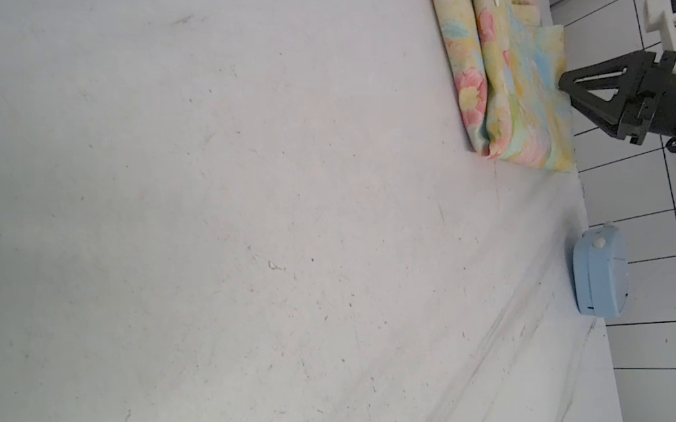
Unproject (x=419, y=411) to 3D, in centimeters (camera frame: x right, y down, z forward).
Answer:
(5.0, 11.5, 26.2)

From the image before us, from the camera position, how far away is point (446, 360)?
292mm

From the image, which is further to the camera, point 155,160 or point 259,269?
point 259,269

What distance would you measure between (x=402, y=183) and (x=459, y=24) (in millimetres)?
151

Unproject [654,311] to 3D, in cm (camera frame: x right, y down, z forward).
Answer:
(42.9, 13.1, 60.2)

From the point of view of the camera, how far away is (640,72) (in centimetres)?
47.6

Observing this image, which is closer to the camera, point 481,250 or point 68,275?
point 68,275

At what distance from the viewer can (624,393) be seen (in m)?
0.62

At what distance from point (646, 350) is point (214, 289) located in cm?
65.4

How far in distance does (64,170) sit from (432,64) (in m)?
0.28

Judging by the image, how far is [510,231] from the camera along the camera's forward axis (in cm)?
40.0

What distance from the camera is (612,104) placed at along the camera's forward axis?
0.48 metres

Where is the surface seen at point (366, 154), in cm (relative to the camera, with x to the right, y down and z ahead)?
(1.8, -3.0, 27.5)

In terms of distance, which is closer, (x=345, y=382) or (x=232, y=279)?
(x=232, y=279)

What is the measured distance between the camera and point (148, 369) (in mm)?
156

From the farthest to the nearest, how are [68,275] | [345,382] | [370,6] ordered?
[370,6]
[345,382]
[68,275]

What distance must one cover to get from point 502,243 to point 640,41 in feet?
1.49

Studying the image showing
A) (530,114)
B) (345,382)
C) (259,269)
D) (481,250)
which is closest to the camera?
(259,269)

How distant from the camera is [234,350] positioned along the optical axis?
0.599ft

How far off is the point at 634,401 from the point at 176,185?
69.5 centimetres

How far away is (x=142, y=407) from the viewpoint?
15.2cm

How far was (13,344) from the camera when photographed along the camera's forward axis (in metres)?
0.13

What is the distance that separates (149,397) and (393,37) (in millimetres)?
262
